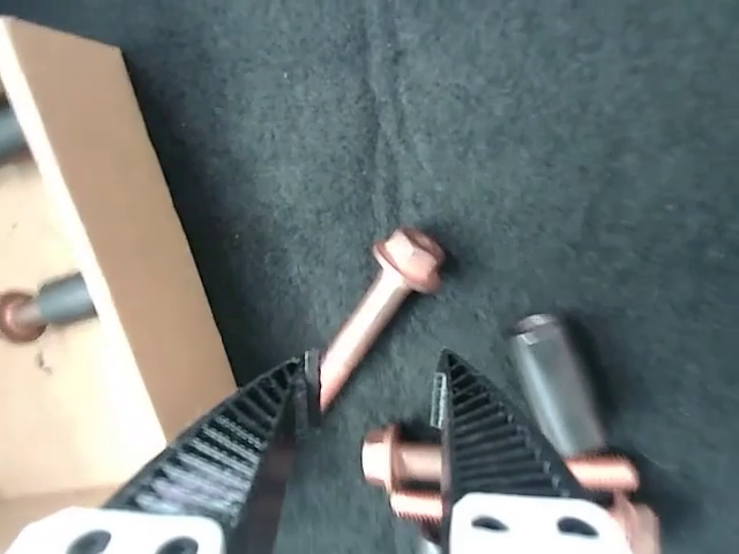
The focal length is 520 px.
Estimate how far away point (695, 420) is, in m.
0.144
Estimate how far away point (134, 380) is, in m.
0.149
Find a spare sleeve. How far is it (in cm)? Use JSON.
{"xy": [552, 375], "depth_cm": 14.0}
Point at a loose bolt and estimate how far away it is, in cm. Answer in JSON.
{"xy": [387, 302], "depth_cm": 15.0}
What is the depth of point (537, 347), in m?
0.139
